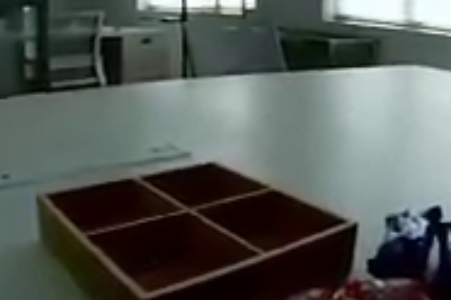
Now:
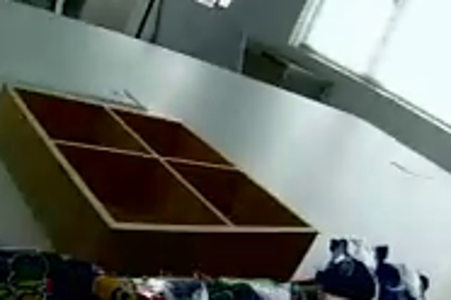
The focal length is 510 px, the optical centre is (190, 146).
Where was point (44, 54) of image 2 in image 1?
[84, 136]
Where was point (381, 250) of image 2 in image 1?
[434, 212]
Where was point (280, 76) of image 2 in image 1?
[326, 55]
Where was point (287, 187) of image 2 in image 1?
[341, 177]
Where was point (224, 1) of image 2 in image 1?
[249, 3]
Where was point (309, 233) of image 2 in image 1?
[347, 228]
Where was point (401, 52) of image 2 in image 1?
out of view
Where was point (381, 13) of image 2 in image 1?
out of view
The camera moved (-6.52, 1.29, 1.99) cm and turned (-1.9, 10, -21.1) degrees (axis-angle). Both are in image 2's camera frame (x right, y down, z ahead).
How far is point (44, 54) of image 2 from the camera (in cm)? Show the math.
In image 1: (84, 136)
Lens distortion: too large to triangulate
Depth: about 75.9 cm
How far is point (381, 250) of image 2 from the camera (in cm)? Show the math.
In image 1: (434, 212)
Lens distortion: too large to triangulate
Depth: about 45.6 cm
